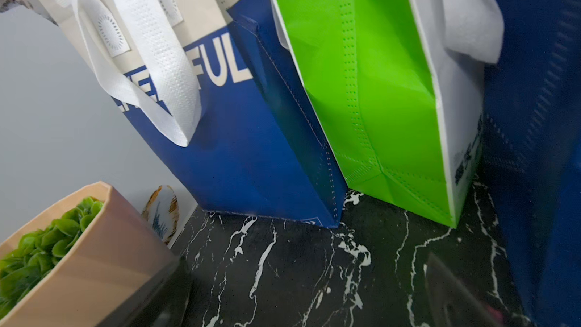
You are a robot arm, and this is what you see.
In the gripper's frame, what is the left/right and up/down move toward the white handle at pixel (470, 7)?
right 7.2 cm; up 8.5 cm
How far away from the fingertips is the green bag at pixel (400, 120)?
roughly 8.9 cm
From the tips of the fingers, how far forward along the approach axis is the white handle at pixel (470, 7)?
roughly 5.9 cm
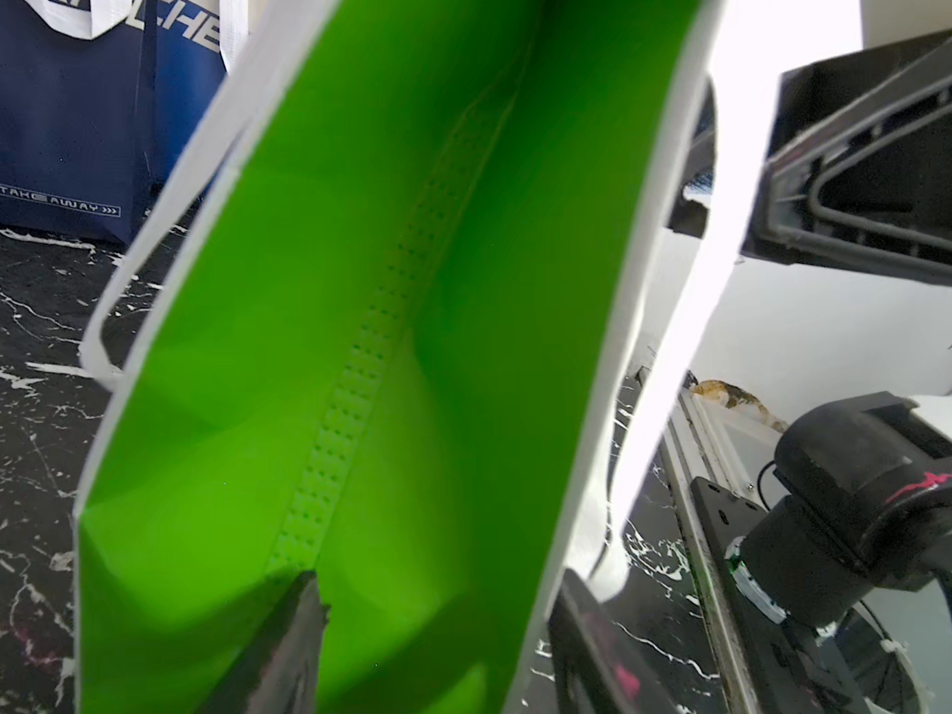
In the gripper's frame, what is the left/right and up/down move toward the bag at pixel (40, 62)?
left 26.4 cm; up 10.1 cm
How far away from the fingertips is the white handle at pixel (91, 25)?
roughly 39.4 cm
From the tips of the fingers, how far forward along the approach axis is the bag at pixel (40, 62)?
roughly 28.5 cm
